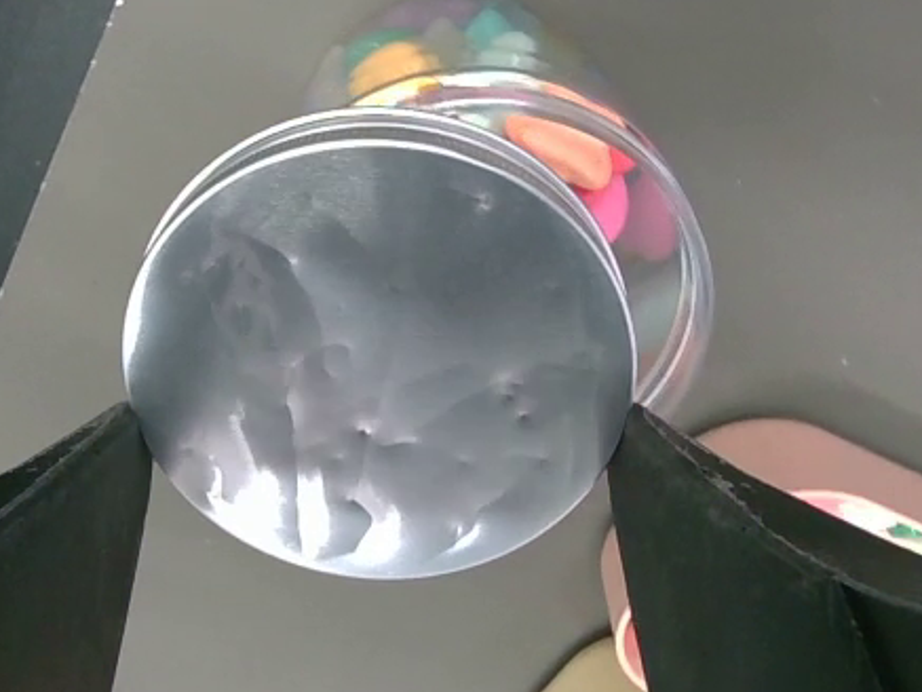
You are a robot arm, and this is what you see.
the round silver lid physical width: 8 cm.
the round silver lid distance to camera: 13 cm.
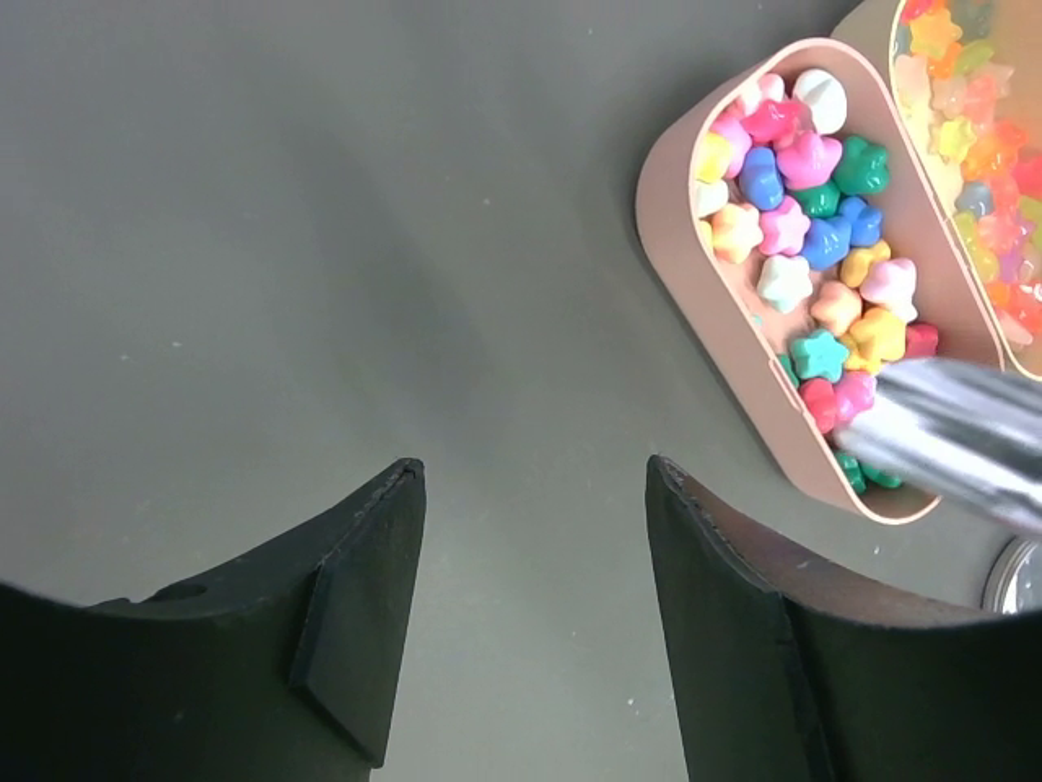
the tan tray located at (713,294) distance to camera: 22 cm.
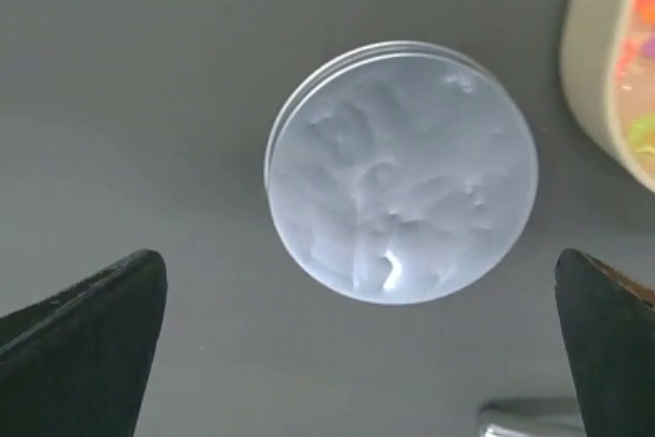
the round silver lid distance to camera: 20 cm.
